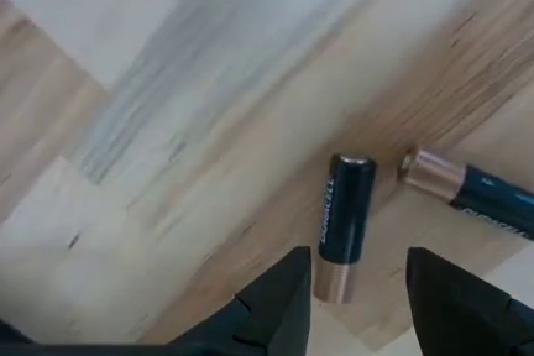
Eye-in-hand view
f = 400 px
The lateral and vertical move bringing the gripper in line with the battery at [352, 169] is 0.2 centimeters to the left and 2.2 centimeters up.
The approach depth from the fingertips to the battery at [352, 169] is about 1.7 centimeters.
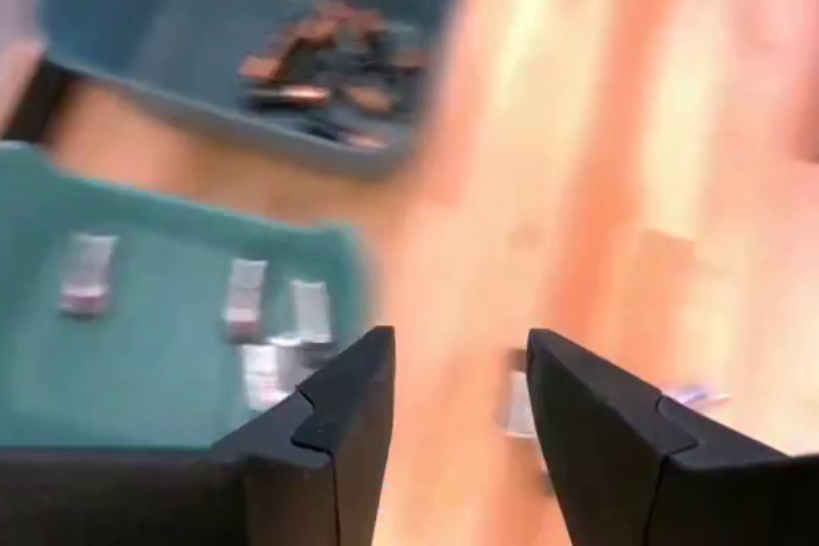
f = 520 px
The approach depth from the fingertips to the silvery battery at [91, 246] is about 18.6 centimeters.
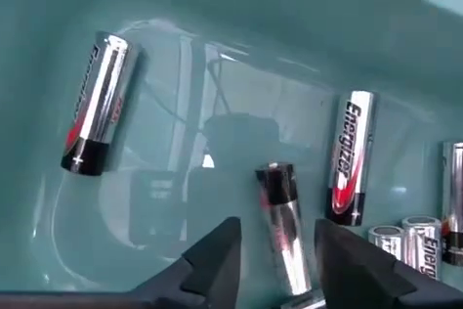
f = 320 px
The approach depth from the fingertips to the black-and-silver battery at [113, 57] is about 2.1 centimeters.
